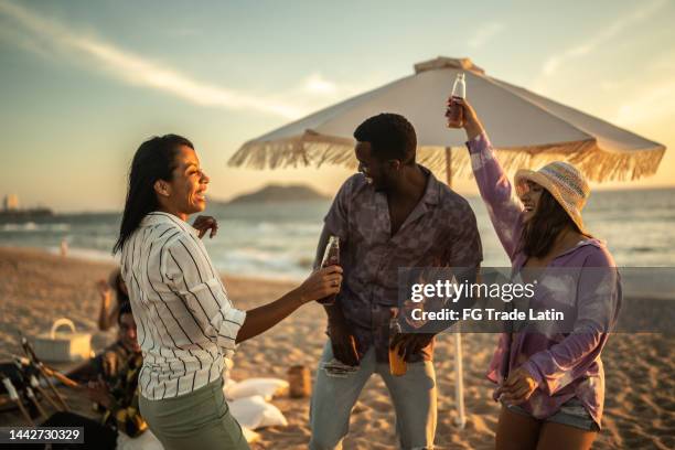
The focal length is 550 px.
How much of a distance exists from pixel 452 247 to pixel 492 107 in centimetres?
152

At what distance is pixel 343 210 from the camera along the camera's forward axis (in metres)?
2.89

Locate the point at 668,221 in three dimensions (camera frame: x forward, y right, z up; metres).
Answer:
(36.00, 21.53, 0.25)

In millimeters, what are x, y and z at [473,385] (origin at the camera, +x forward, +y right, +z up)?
(6105, 1501, -1768)

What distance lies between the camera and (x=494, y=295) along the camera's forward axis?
274 centimetres

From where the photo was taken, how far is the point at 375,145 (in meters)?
2.65

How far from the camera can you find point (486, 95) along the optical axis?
13.0 ft

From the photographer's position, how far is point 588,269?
231cm

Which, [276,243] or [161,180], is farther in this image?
[276,243]

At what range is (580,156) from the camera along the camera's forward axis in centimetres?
384

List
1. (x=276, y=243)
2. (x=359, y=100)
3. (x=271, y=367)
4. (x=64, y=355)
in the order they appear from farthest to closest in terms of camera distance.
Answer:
(x=276, y=243) → (x=271, y=367) → (x=64, y=355) → (x=359, y=100)

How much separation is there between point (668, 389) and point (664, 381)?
36cm

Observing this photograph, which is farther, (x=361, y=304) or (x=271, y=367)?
(x=271, y=367)

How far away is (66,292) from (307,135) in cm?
1245

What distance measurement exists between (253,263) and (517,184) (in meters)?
26.2

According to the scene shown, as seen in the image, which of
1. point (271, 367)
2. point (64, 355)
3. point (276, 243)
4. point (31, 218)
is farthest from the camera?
point (31, 218)

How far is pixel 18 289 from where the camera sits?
14.6 metres

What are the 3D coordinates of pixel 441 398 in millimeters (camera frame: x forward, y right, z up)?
(5574, 1048, -1747)

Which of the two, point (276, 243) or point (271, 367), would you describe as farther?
point (276, 243)

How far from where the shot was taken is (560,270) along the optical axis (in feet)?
7.85

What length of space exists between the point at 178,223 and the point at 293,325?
7762mm

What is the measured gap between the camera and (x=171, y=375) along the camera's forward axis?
6.59 ft

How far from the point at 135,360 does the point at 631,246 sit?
2908 cm
